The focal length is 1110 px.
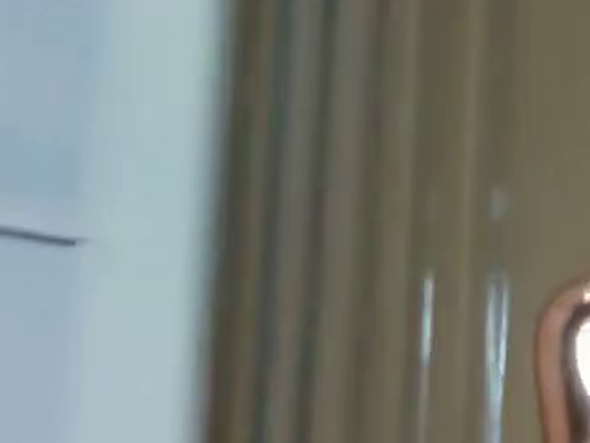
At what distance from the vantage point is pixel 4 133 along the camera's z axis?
15.34 inches

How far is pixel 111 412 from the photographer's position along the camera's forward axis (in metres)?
0.431

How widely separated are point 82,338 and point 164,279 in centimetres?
3.8

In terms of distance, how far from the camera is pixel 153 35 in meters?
0.414

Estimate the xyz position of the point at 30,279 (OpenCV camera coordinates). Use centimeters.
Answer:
(-9.4, 2.1, 40.4)

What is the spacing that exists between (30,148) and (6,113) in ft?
0.047

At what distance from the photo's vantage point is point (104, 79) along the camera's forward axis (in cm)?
40.6

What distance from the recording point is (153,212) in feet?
1.399

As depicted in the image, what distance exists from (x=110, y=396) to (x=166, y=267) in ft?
0.176

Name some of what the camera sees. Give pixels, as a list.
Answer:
- ribbed box wall (361, 270)

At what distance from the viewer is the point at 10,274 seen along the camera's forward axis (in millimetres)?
399

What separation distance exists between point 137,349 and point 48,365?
0.036 metres

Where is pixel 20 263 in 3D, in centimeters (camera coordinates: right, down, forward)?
(-9.7, 1.5, 40.0)

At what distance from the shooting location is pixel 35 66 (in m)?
0.391

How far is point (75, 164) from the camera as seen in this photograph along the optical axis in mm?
405
